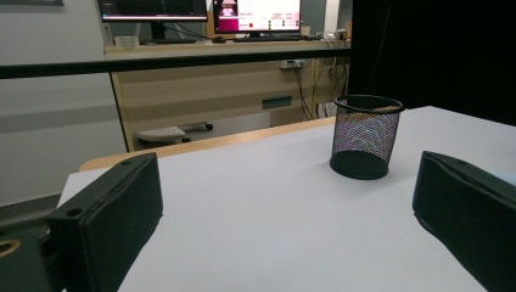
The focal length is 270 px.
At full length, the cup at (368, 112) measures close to 123 mm.
